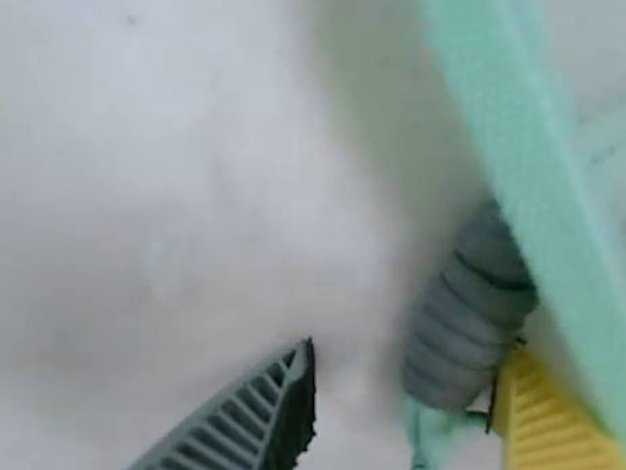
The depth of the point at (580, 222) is 9.1 centimetres.
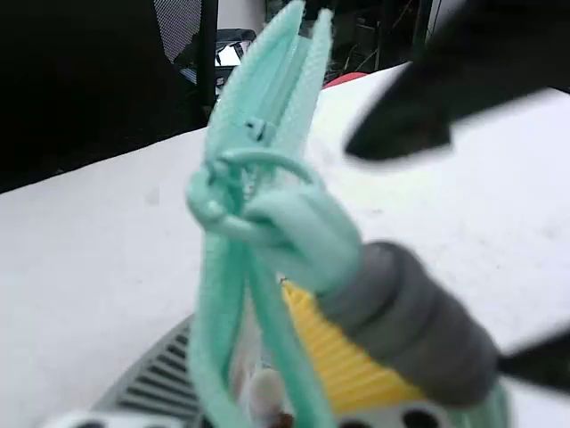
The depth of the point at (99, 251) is 38.0 centimetres.
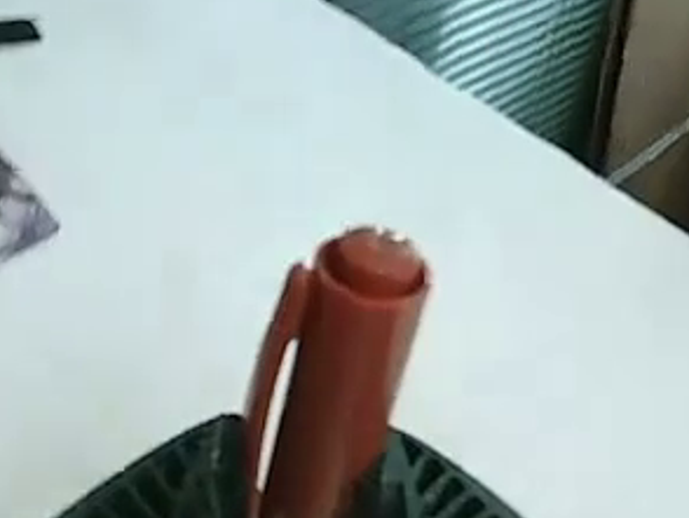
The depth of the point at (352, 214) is 51.1 centimetres.
